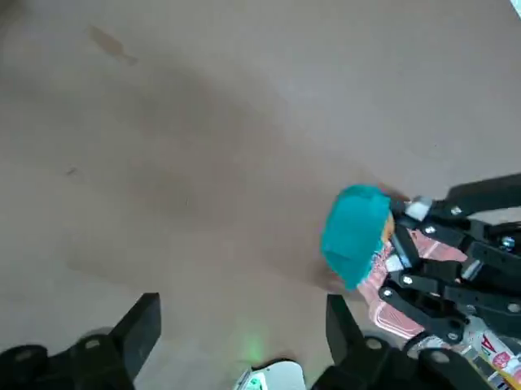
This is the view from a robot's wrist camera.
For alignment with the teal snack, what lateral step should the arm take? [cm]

Right 7.6 centimetres

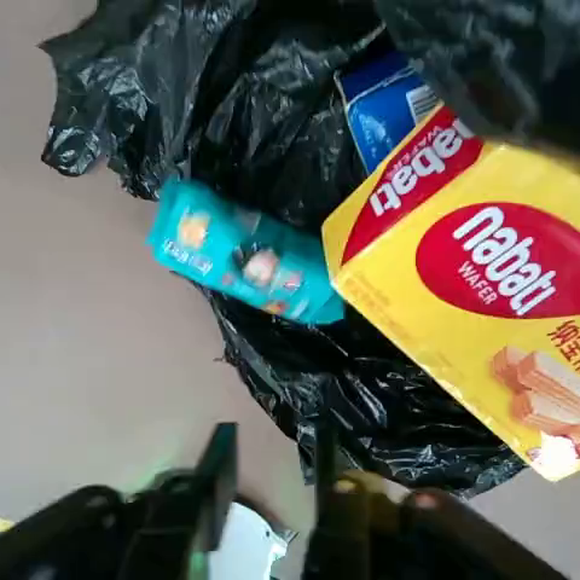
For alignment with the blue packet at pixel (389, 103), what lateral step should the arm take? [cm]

Right 4.0 centimetres

